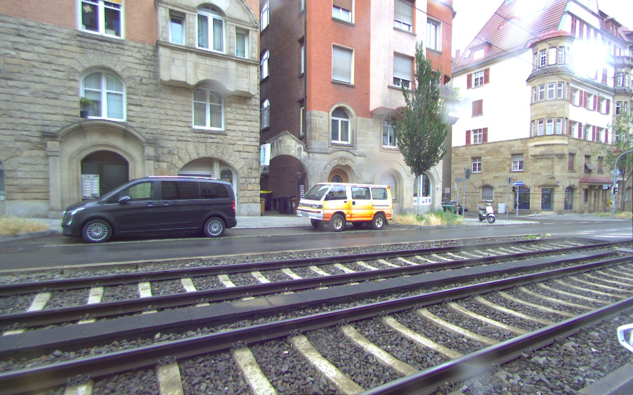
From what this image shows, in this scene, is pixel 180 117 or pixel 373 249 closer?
pixel 373 249

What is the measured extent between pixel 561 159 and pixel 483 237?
28531mm

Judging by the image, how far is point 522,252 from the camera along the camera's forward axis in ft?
29.9

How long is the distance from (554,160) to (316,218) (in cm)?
3022

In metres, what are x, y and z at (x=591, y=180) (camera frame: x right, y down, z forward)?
(29.53, -1.96, 35.11)

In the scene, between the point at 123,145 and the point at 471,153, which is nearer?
the point at 123,145

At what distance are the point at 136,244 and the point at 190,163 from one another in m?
6.81

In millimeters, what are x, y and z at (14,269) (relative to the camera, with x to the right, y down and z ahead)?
(-10916, 2395, 11626)

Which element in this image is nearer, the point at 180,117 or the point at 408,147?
the point at 180,117

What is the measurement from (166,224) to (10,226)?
4114 millimetres

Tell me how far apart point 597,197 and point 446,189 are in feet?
57.4

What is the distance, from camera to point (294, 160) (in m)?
19.4

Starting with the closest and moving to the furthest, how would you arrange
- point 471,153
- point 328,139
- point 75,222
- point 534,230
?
point 75,222 → point 534,230 → point 328,139 → point 471,153

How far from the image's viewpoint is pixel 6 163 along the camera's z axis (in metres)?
11.5

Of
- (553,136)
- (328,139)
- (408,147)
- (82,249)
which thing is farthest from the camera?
(553,136)

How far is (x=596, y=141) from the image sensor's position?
36869mm

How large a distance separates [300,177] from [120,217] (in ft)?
32.7

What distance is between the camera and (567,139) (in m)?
33.3

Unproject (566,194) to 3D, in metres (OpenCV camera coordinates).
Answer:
(26.29, -0.61, 34.50)

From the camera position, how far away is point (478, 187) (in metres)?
38.3

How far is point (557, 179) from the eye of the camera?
107ft

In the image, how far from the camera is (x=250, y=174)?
16125mm

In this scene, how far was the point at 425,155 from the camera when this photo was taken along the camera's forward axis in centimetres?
1664
